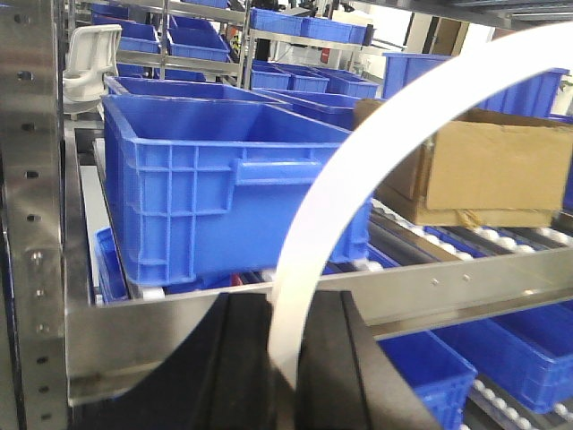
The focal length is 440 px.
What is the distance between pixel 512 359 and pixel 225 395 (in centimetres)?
125.1

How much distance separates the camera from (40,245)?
0.451 meters

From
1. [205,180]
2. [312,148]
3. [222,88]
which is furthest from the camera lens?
[222,88]

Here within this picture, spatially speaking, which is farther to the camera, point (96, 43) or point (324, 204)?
point (96, 43)

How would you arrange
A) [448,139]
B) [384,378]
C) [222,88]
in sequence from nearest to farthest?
[384,378] → [448,139] → [222,88]

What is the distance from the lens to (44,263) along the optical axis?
0.451 meters

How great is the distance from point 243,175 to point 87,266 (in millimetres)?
209

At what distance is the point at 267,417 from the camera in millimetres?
75

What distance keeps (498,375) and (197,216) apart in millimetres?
1023

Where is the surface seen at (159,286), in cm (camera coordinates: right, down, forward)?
(-13.7, 10.7, 52.3)

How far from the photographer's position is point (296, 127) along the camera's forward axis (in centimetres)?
82.9

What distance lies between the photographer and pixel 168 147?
1.536ft

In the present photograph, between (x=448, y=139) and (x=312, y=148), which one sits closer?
(x=312, y=148)

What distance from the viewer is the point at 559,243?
81.0 cm

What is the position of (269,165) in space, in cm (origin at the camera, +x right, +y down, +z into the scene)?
(-0.8, -3.5, 50.9)

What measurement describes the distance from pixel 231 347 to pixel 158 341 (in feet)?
1.351

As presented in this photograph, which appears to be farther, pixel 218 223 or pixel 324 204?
pixel 218 223

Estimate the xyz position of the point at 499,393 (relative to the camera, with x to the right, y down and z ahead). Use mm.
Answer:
(576, 513, 1156)

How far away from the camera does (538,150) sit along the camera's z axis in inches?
30.51

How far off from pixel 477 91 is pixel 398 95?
15 mm

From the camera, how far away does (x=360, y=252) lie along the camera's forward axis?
24.11 inches

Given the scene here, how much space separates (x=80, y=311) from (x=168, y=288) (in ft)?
0.340

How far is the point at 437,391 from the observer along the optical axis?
1065 millimetres
